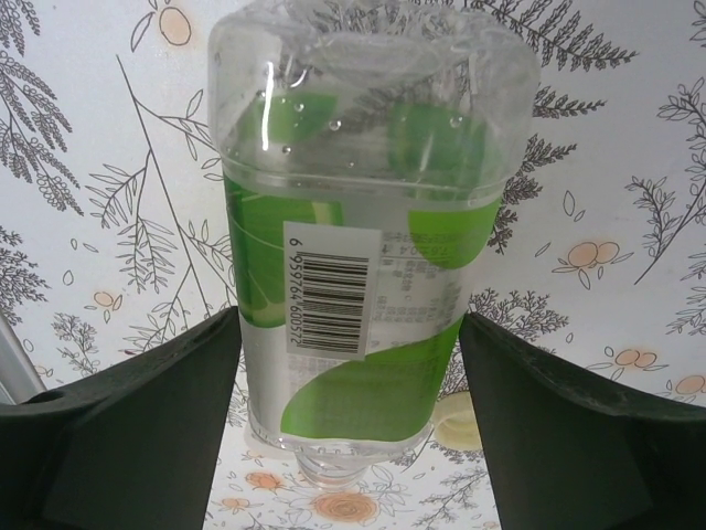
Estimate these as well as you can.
In terms of distance from the camera, does the surface at <321, 306> exceed the surface at <363, 435>? Answer: no
Guess how far the surface at <179, 22> is from the lens. Roughly is fine. Answer: about 11 centimetres
Where along the depth axis is the surface at <242, 219>, counting from the camera? Roughly is fine. Answer: about 8 centimetres
What depth would a depth sensor at the camera report for the surface at <254, 339>? Roughly is fine. Answer: about 10 centimetres
What's the depth to the surface at <54, 374>? Roughly is fine. Answer: about 20 centimetres
